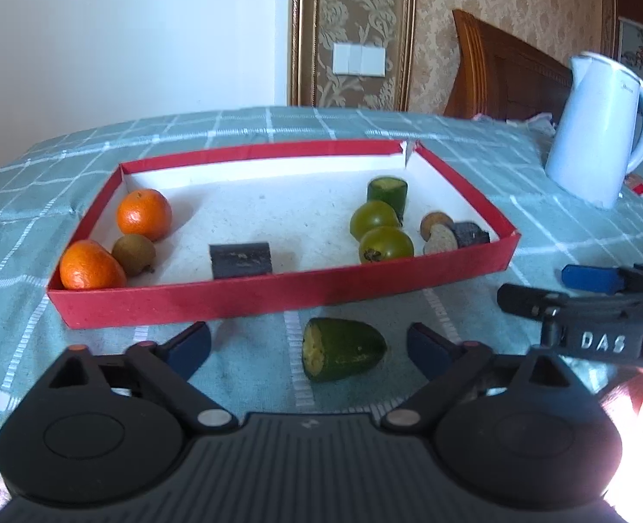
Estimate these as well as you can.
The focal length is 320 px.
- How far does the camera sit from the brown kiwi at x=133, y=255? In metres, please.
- Roughly 0.178 metres
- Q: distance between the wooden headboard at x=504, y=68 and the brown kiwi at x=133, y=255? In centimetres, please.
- Roughly 136.0 centimetres
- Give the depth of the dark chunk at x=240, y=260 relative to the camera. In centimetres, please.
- Roughly 16.2 centimetres
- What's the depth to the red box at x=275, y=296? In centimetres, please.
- Roughly 16.6 centimetres
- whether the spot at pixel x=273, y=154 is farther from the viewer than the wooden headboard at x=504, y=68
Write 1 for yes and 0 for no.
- 0
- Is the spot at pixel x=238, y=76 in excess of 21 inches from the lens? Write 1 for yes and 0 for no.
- 1
